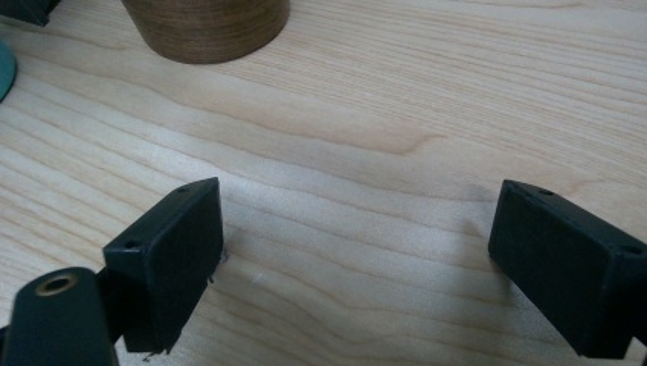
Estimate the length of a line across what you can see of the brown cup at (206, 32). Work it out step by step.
Physical size ≈ 5.6 cm
Endpoints: (139, 32), (280, 32)
Apparent size = 280 - 139 = 141 px
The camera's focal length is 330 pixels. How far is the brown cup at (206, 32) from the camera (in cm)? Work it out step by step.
Distance from the camera = focal length · physical size / apparent size = 330 · 5.6 / 141 = 13.1 cm
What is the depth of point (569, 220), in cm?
6.5
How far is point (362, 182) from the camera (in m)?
0.110
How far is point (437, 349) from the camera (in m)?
0.087
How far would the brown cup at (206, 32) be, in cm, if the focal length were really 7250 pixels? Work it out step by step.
Distance from the camera = focal length · physical size / apparent size = 7250 · 5.6 / 141 = 287.9 cm
